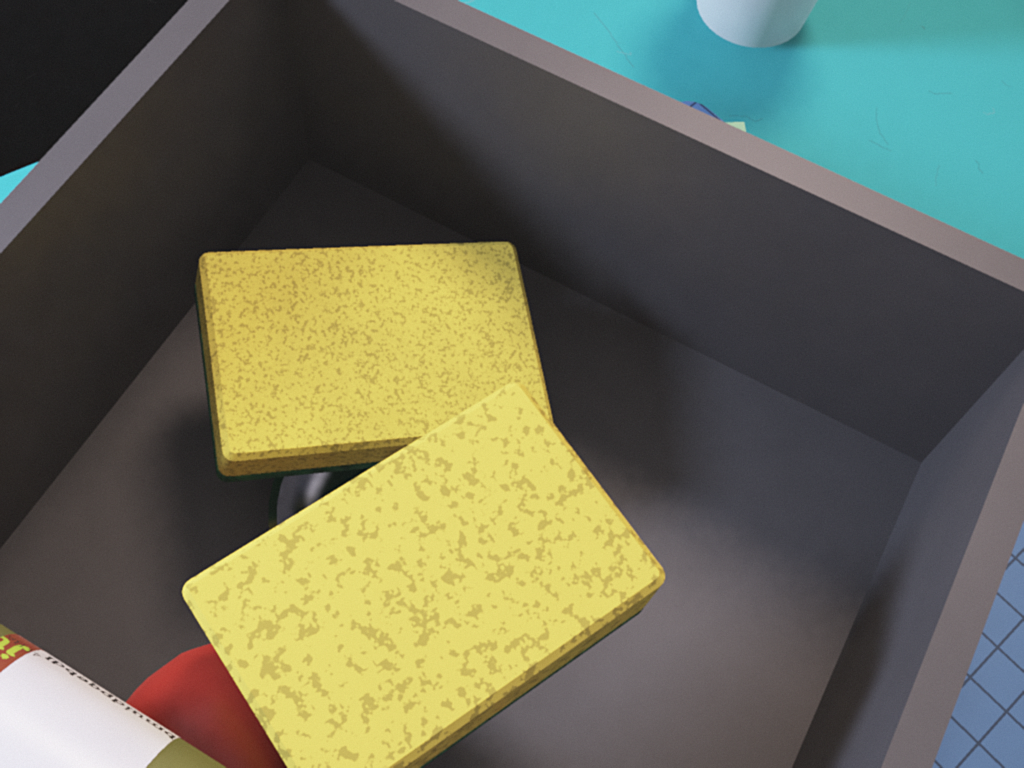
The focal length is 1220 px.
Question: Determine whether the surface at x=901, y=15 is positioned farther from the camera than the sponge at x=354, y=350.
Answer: yep

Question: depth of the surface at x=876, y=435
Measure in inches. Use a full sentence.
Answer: Seen from the camera, the surface at x=876, y=435 lies at a depth of 18.5in.

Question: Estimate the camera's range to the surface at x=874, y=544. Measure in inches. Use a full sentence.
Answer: The depth of the surface at x=874, y=544 is 17.8in.

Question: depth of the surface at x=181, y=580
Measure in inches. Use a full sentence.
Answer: The camera sees the surface at x=181, y=580 at a depth of 17.0in.

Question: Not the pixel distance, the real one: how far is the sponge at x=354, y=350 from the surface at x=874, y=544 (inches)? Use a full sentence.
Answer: From the sponge at x=354, y=350 to the surface at x=874, y=544 it is 8.1in.

